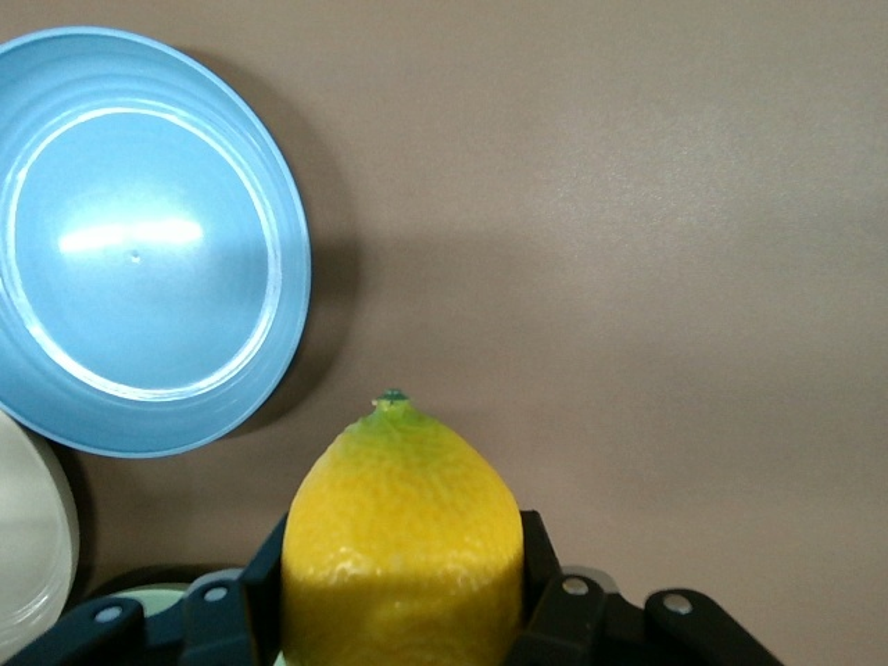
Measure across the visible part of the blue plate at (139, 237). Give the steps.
Physical span ≈ 19.0 cm
Opposite edges: (156, 42), (156, 457)
Apparent span = 457 - 42 = 415 px
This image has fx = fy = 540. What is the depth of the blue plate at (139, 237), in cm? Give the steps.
Distance from the camera = focal length * physical span / apparent span = 540 * 19.0 / 415 = 24.7 cm
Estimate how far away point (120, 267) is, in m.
0.272
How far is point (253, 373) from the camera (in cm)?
26.3
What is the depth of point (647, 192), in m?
0.247
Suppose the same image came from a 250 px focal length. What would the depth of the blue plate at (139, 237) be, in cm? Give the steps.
Distance from the camera = focal length * physical span / apparent span = 250 * 19.0 / 415 = 11.4 cm
